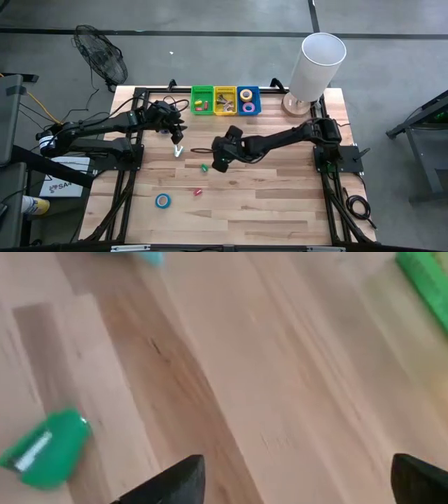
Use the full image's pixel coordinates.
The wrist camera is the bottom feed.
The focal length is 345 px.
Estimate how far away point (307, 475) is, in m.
0.204
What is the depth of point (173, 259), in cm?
23.6
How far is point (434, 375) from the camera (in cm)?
25.4
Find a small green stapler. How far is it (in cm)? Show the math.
Location: (44, 448)
Edge pixels: (32, 429), (70, 475)
Apparent size = sqrt((70 - 32)**2 + (475 - 429)**2) = 60 px
Actual size ~ 2.8 cm
Distance = focal length * actual size / apparent size = 345 * 2.8 / 60 = 16.1 cm
